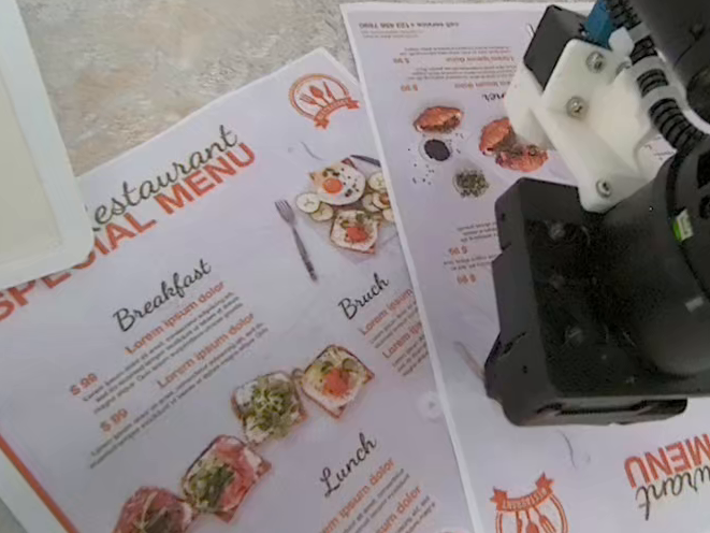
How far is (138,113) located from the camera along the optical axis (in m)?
0.371

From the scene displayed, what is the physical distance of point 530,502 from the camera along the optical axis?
291 millimetres

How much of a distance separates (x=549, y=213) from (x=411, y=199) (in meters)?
0.139

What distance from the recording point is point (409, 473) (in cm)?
29.6

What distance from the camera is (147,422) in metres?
0.303

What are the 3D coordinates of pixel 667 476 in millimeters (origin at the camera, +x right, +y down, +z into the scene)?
(135, 86, 297)

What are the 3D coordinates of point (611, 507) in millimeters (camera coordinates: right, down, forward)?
(107, 93, 290)

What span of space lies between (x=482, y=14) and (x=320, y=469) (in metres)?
0.264

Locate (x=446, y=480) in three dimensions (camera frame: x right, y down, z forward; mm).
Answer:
(39, 79, 295)

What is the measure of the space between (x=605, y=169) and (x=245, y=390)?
6.38 inches

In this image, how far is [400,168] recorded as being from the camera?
14.37 inches

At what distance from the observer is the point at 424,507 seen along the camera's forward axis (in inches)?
11.41

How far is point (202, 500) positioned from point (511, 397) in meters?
0.129

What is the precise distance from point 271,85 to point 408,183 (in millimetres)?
86

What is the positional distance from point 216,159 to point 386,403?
0.442 ft

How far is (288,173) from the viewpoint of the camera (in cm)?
35.9

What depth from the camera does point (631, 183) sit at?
0.236 metres

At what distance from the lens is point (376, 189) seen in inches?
14.09
